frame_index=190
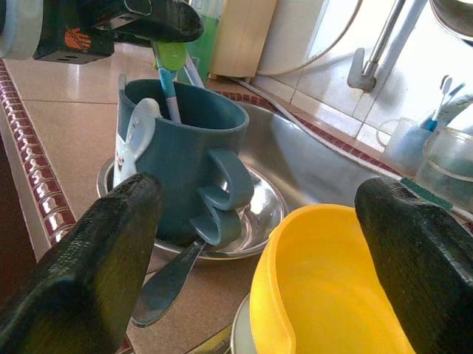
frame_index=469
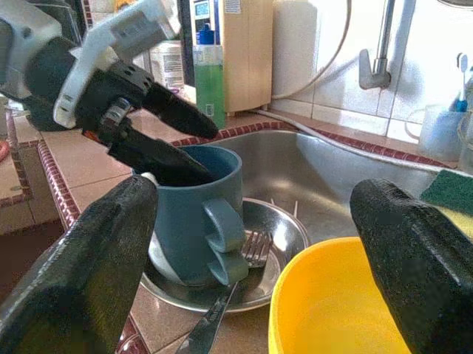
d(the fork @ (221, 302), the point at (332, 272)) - 7 centimeters.
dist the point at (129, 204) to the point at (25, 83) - 18 centimeters.
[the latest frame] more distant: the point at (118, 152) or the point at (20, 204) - The point at (20, 204).
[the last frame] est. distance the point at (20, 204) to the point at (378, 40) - 75 centimeters.
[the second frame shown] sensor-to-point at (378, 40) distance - 52 centimeters.
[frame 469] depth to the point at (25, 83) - 20 centimeters.
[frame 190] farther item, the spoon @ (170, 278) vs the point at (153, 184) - The spoon @ (170, 278).
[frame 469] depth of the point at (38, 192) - 61 centimeters.
